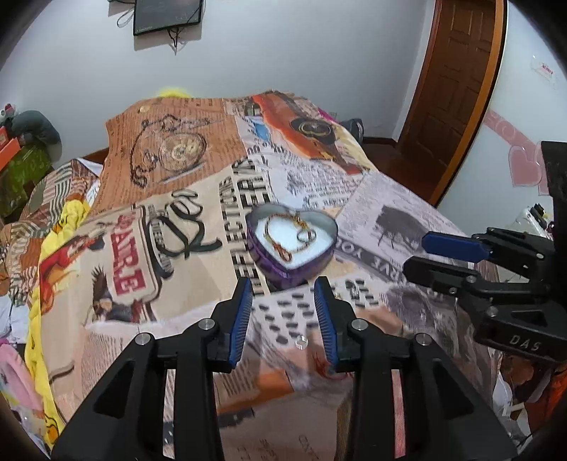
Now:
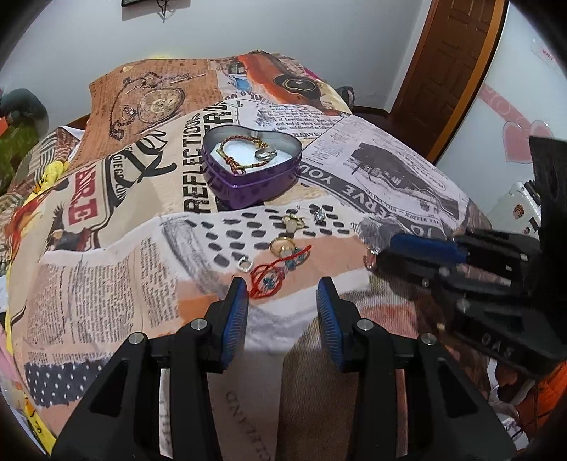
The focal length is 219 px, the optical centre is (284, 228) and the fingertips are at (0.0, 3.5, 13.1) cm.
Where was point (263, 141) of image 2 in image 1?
[301, 219]
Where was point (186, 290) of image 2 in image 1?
[258, 368]
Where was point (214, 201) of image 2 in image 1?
[265, 282]
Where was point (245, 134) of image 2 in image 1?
[284, 211]
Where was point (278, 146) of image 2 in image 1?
[314, 223]
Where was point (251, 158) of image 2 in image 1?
[294, 241]
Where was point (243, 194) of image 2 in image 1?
[292, 280]
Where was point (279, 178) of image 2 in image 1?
[320, 261]
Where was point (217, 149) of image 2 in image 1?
[264, 233]
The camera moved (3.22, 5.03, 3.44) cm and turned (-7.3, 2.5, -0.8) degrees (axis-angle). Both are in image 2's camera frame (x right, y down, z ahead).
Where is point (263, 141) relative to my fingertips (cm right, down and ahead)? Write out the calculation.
In image 1: (301, 219)
Lens distortion: too large to triangulate
Depth by eye ~ 22.0 cm
Right of the camera ~ -2.2 cm
Down from the camera ~ -9.3 cm
Offset = (right, down, depth) - fingertips = (-2.2, -9.3, 22.0) - (0.0, 3.5, 13.1) = (-2.2, -12.8, 8.9) cm
Between the fingers? no
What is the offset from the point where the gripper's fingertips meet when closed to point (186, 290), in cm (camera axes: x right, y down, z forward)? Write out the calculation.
In image 1: (258, 368)
Lens distortion: too large to triangulate
Depth by eye ~ 12.1 cm
Right of the camera ~ -6.0 cm
Down from the camera ~ 3.8 cm
Offset = (right, down, depth) - fingertips = (-6.0, 3.8, 12.1) - (0.0, 3.5, 13.1) = (-6.0, 0.3, -1.0) cm
Between the fingers? no
